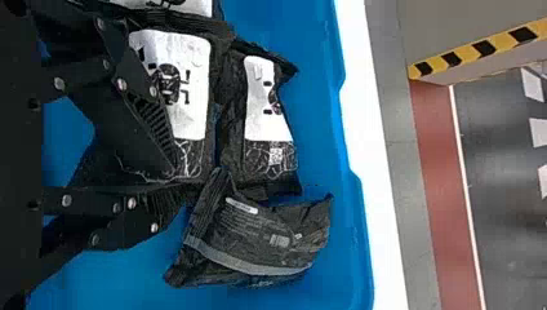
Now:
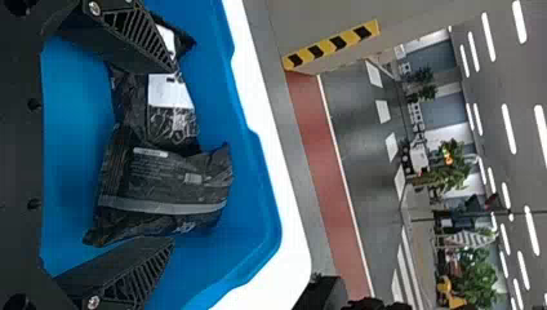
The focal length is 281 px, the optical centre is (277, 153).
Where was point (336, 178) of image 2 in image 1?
[458, 208]
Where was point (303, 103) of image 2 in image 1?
[427, 117]
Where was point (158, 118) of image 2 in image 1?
[253, 152]
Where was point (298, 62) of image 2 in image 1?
[427, 71]
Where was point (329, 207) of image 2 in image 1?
[444, 240]
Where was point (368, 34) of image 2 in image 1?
[532, 37]
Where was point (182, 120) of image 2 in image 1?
[279, 154]
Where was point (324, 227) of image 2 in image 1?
[434, 263]
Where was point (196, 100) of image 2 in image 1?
[296, 131]
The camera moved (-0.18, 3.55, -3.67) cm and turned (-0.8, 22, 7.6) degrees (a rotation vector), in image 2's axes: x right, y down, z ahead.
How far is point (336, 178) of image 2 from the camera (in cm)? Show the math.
Match in image 1: (458, 208)
Lens distortion: small
Without the rotation = (458, 208) rotated by (0.8, -22, -7.6) degrees = (335, 182)
Shift in y = 182 - 178 = 4 px, too small to triangulate
Estimated depth: about 296.8 cm
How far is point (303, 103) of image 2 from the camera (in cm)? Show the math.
Match in image 1: (427, 117)
Lens distortion: small
Without the rotation = (427, 117) rotated by (0.8, -22, -7.6) degrees = (302, 106)
Shift in y = 106 - 103 = 3 px, too small to triangulate
Estimated depth: about 264.7 cm
